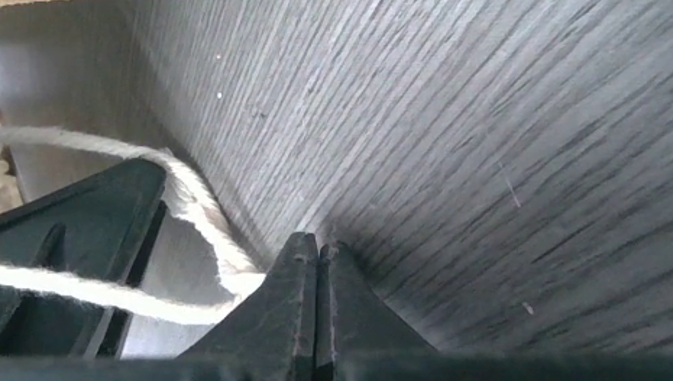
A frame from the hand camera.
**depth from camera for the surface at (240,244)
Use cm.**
19.9cm

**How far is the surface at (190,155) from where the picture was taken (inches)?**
8.4in

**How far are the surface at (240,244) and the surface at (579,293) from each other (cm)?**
12.2cm

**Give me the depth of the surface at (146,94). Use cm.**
23.2cm

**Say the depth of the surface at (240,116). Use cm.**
17.4cm

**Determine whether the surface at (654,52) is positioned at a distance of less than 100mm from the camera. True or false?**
True

